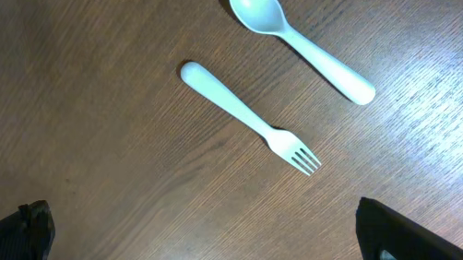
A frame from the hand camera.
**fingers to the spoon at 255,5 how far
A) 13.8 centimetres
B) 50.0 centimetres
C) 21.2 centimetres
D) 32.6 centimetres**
C) 21.2 centimetres

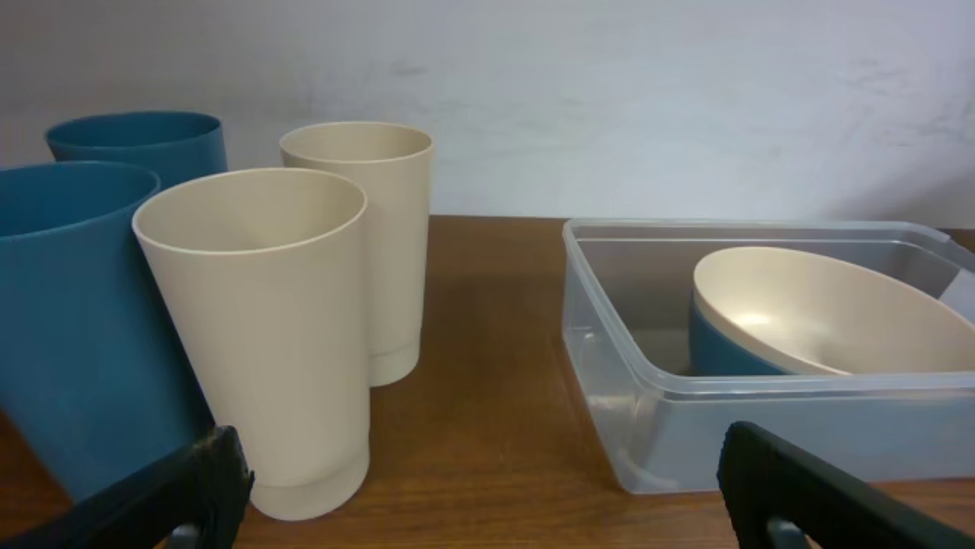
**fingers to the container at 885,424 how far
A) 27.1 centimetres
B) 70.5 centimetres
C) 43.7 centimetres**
A) 27.1 centimetres

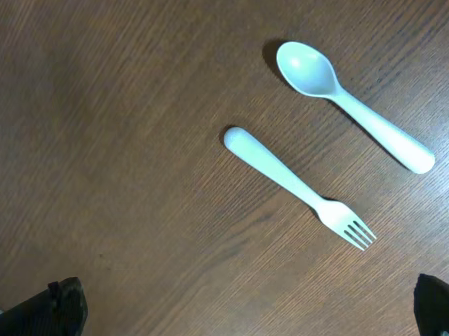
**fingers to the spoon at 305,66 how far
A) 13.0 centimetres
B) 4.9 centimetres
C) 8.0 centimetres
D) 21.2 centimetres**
D) 21.2 centimetres

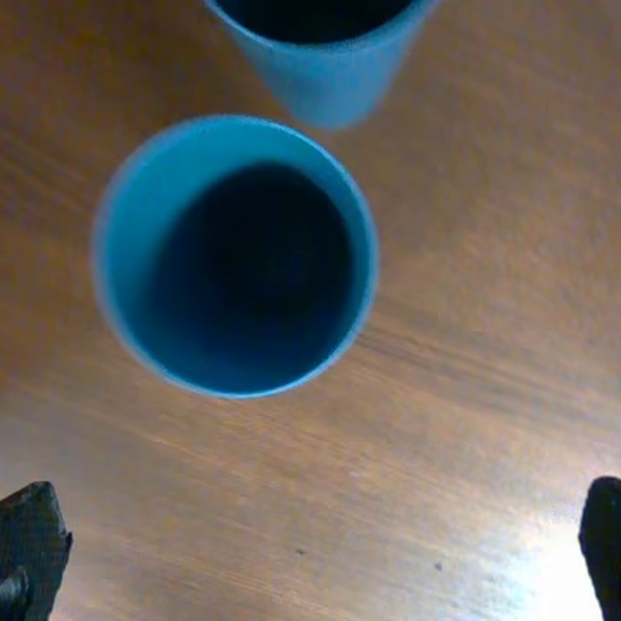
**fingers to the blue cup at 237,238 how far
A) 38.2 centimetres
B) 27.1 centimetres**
B) 27.1 centimetres

